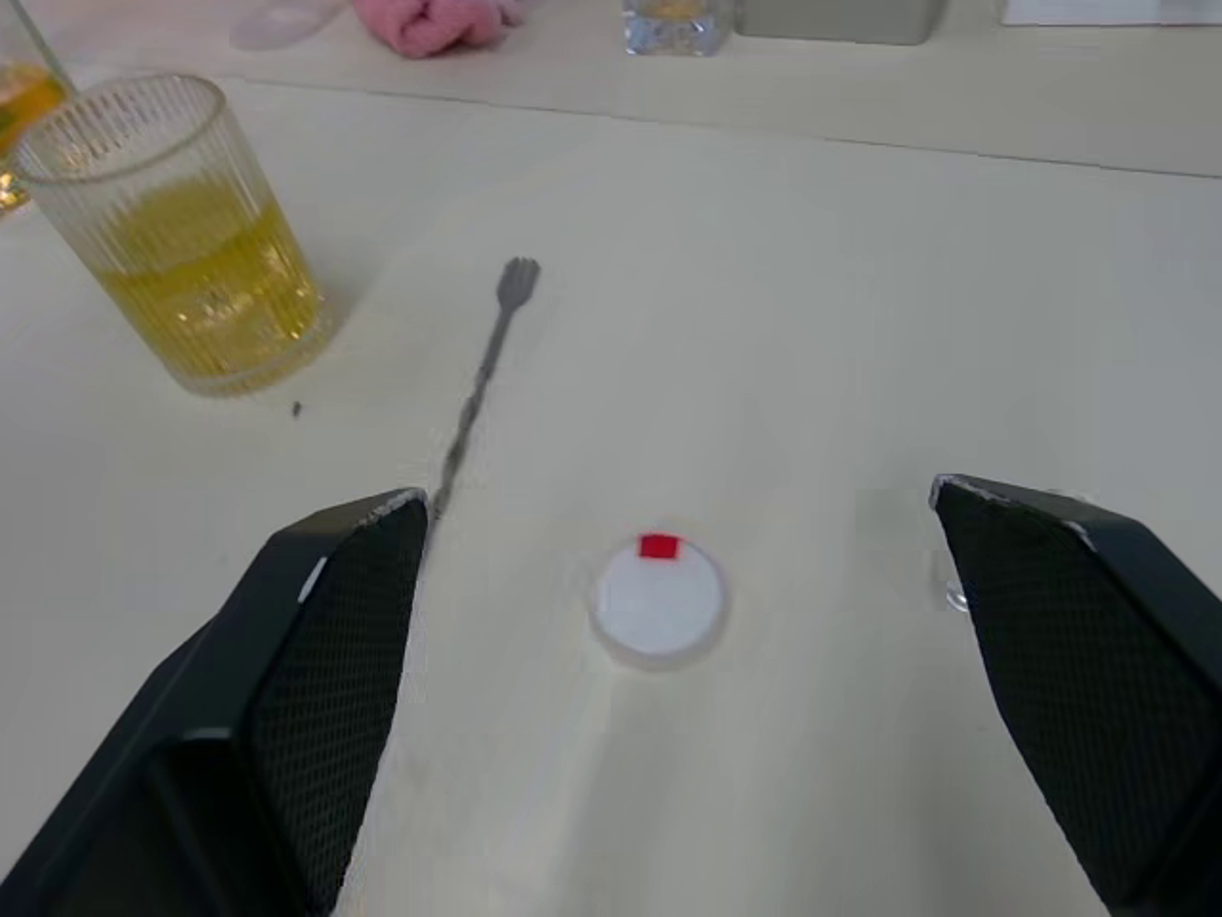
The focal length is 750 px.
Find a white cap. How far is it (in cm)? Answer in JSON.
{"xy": [659, 600], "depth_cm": 21.2}
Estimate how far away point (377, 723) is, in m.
0.081
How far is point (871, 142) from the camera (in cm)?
36.1
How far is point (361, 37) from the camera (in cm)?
49.9
